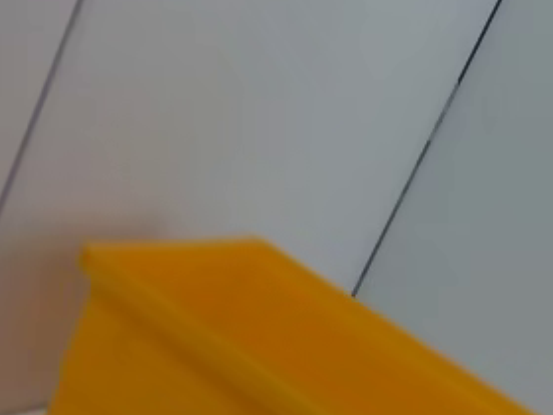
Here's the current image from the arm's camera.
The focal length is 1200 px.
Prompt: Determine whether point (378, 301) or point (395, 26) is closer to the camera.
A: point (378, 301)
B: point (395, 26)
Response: B

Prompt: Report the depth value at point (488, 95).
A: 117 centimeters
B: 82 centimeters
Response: B

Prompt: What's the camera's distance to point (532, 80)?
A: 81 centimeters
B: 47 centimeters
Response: A

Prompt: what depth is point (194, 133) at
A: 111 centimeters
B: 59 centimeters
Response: B

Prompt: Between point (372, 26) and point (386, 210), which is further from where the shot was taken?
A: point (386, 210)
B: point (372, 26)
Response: A

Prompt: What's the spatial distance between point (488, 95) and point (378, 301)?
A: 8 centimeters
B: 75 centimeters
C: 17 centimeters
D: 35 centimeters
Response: C

